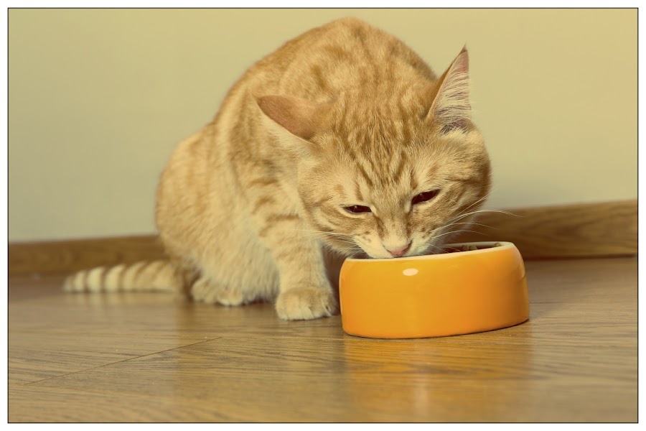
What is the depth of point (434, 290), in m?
0.894
